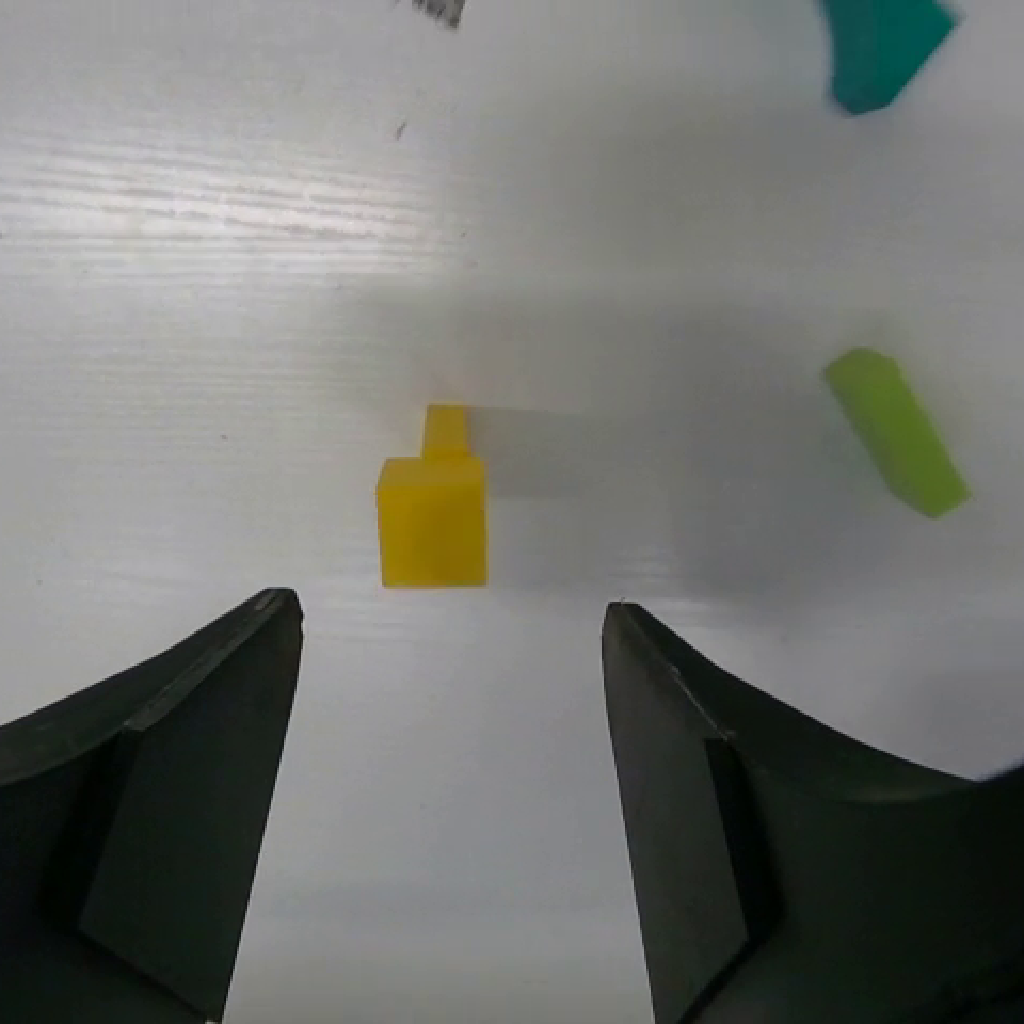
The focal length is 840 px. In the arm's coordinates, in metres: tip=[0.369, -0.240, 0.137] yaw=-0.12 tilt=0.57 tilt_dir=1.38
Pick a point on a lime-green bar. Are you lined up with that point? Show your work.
Lime-green bar: pixel (890, 421)
Going straight down, the gripper lands at: (445, 531)
Offset right in the image ~ 0.126 m
Offset up in the image ~ 0.016 m
Image right, in the arm's axes = (cos(yaw), sin(yaw)) = (cos(-0.12), sin(-0.12)) = (0.993, -0.120)
Image up, in the arm's axes = (-sin(yaw), cos(yaw)) = (0.120, 0.993)
Move = offset right * image right + offset up * image up = 0.126 * (0.993, -0.120) + 0.016 * (0.120, 0.993) = (0.127, 0.001) m
Target = tip + move = (0.369, -0.240) + (0.127, 0.001) = (0.496, -0.239) m
Distance to move = sqrt(0.127**2 + 0.001**2) = 0.127 m
Lined up (within 0.02 m)? 0.127 >= 0.02, so no
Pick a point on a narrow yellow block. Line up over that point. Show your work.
Narrow yellow block: pixel (429, 500)
Going straight down, the gripper lands at: (445, 531)
Offset right in the image ~ -0.004 m
Offset up in the image ~ 0.008 m
Image right, in the arm's axes = (cos(yaw), sin(yaw)) = (cos(-0.12), sin(-0.12)) = (0.993, -0.120)
Image up, in the arm's axes = (-sin(yaw), cos(yaw)) = (0.120, 0.993)
Move = offset right * image right + offset up * image up = -0.004 * (0.993, -0.120) + 0.008 * (0.120, 0.993) = (-0.003, 0.008) m
Target = tip + move = (0.369, -0.240) + (-0.003, 0.008) = (0.366, -0.232) m
Distance to move = sqrt((-0.003)**2 + 0.008**2) = 0.009 m
Lined up before the move (within 0.02 m)? 0.009 < 0.02, so yes
